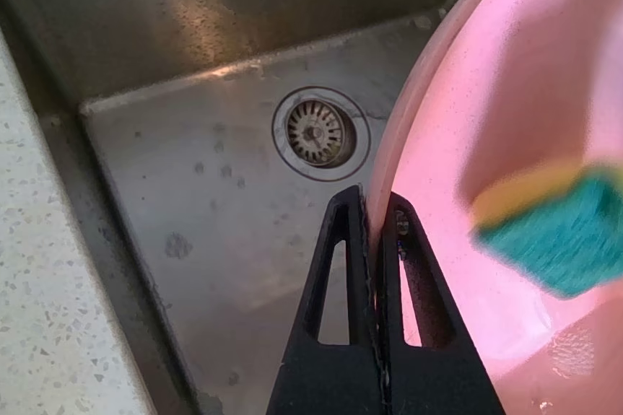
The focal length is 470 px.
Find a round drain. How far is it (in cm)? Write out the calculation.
Location: (321, 138)
Endpoints: (273, 134), (368, 134)
Size in the image = 368 − 273 = 95 px
True size ≈ 11.4 cm
Depth = focal length × true size ÷ size in the image = 470 × 11.4 ÷ 95 = 56.4 cm
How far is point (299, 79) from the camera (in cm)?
54.6
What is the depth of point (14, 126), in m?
0.26
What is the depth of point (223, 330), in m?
0.47
